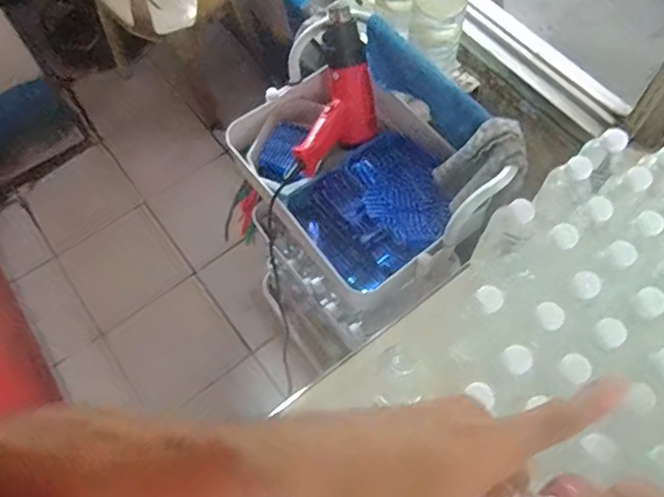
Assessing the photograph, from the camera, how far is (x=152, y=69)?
6.050 feet

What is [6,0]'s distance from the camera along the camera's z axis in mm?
1917

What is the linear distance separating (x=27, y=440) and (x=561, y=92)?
998 mm

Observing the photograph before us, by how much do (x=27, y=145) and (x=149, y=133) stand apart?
367 mm

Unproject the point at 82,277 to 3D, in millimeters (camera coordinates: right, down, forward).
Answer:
(-734, 84, 1703)

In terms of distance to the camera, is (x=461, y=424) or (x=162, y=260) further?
(x=162, y=260)

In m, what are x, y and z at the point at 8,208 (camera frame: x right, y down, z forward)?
(-0.984, -0.123, 1.758)

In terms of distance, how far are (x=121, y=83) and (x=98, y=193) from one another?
36.8 cm

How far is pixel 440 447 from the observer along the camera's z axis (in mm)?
271

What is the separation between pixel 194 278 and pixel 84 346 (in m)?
0.34

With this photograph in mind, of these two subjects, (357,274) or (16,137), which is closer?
(357,274)

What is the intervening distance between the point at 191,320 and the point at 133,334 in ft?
0.54

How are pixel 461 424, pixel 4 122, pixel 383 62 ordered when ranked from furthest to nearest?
pixel 4 122 → pixel 383 62 → pixel 461 424

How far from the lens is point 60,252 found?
5.702ft

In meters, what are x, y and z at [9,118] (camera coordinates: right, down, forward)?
(-0.985, -0.397, 1.757)

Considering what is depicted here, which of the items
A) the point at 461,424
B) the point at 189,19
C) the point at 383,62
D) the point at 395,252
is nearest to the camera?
the point at 461,424

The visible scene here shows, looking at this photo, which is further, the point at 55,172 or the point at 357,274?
the point at 55,172

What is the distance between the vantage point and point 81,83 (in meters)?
1.87

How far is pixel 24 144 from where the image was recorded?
71.00 inches

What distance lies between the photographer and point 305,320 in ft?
5.32

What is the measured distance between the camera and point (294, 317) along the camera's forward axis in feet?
5.30

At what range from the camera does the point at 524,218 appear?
64.1 cm

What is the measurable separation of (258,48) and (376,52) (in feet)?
2.71
